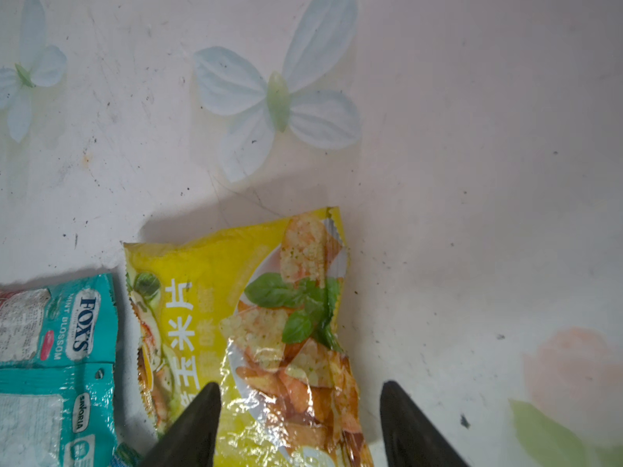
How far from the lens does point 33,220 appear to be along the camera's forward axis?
0.21 meters

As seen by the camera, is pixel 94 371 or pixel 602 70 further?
pixel 94 371

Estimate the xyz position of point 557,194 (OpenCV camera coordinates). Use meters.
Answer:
(0.104, -0.015, 0.116)

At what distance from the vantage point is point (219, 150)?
0.16 m

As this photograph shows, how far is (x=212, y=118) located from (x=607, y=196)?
7.73 inches

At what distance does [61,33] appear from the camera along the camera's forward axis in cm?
20.4

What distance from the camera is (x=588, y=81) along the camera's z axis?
0.375 feet

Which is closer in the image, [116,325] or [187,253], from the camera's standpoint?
[187,253]

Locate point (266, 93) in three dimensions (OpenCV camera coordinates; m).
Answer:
(-0.026, -0.075, 0.154)

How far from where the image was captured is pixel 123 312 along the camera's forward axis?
0.599ft

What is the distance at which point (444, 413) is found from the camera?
0.13 metres

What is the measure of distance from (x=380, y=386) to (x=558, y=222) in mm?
106

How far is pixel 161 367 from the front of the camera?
0.13 meters

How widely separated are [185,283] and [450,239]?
130mm

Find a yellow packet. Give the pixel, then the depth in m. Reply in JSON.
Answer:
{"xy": [257, 307], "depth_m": 0.116}

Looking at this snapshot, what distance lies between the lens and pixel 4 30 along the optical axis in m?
0.22

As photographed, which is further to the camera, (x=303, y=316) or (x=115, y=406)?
(x=115, y=406)

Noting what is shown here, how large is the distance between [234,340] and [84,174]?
183 mm
